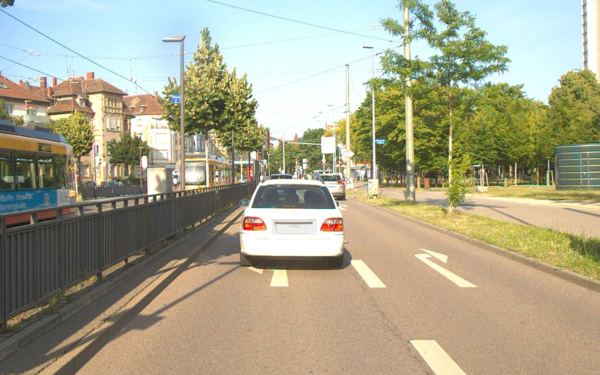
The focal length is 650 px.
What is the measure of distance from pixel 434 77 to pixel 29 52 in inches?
720

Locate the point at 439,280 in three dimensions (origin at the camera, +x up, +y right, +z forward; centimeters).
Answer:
(-136, 215, 1003)

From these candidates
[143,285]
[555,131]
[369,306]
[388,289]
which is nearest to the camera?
[369,306]

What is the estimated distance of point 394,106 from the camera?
5807 centimetres

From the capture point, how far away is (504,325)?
23.0 feet

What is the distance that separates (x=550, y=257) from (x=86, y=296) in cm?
801

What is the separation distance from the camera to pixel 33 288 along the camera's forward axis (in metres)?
5.91

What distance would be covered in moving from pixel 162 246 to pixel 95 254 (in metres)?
4.32

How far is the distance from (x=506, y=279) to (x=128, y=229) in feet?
19.2

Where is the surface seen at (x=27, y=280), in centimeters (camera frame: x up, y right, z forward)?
(-80, -246, 586)

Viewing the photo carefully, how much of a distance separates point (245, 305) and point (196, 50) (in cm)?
1867

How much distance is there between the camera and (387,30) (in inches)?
767

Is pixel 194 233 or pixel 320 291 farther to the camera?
pixel 194 233

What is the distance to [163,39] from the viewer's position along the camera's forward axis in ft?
51.4

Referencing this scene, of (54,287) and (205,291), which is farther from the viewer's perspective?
(205,291)

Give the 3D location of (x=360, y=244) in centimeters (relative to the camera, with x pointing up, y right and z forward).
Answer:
(-124, 138, 1490)

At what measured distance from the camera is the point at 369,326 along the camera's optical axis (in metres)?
6.87

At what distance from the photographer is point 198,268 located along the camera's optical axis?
1108cm

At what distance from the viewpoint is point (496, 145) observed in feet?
203

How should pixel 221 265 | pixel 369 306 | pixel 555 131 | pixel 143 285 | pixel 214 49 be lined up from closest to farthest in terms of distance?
pixel 369 306 → pixel 143 285 → pixel 221 265 → pixel 214 49 → pixel 555 131

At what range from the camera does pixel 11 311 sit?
18.1ft

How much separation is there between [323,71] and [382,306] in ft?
74.9

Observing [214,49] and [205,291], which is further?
[214,49]
